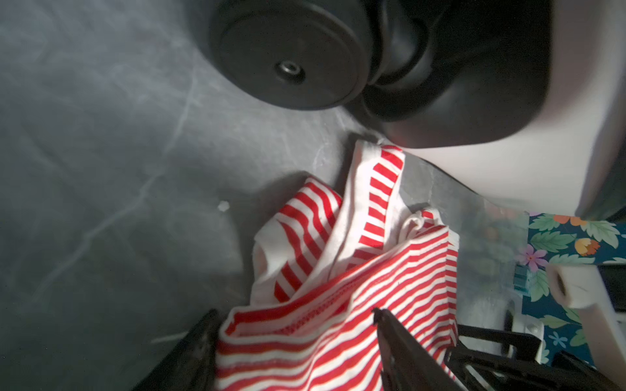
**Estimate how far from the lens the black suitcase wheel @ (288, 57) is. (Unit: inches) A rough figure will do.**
3 inches

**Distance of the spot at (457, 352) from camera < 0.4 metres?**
Yes

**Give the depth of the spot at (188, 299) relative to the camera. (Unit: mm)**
86 millimetres

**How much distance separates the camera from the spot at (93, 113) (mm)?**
68 millimetres

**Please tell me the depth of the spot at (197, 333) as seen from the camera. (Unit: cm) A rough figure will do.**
8 centimetres

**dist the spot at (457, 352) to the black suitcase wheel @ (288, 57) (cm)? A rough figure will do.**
27 centimetres

